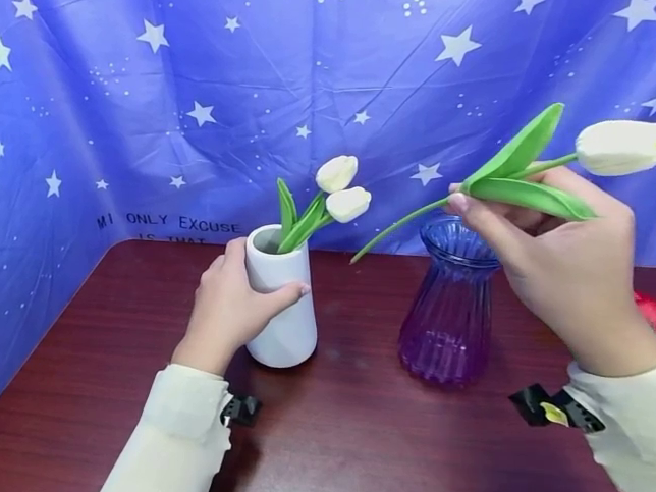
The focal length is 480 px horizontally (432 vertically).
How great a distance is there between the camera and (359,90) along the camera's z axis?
2.011 feet

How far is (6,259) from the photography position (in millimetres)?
524

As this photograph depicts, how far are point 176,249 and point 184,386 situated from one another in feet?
1.510

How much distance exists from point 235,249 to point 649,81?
550 millimetres

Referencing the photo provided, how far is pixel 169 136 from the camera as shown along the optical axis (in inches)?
27.28

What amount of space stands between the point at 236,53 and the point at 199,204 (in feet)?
0.980

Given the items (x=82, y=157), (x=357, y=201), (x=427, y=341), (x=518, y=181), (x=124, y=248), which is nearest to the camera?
(x=518, y=181)

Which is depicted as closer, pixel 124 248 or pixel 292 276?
pixel 292 276

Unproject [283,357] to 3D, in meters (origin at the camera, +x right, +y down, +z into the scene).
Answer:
(-0.057, 0.152, 0.611)

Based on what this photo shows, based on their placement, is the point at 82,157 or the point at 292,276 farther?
the point at 82,157

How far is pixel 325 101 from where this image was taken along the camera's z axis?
24.63 inches

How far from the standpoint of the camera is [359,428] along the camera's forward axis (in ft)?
1.912

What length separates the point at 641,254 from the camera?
87.8 cm

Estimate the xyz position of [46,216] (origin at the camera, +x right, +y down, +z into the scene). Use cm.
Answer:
(-39.4, -4.3, 62.1)

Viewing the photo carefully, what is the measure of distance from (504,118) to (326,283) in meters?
0.369

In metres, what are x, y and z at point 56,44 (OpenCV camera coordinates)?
(-0.360, -0.297, 0.567)

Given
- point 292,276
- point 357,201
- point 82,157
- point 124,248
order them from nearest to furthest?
1. point 357,201
2. point 292,276
3. point 82,157
4. point 124,248

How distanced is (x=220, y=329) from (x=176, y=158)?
0.376 meters

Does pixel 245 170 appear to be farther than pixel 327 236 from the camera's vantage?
No

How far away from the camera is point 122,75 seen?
0.613 m

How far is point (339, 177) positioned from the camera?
0.475m

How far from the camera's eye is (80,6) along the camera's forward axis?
541 millimetres

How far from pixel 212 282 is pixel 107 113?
0.368 m
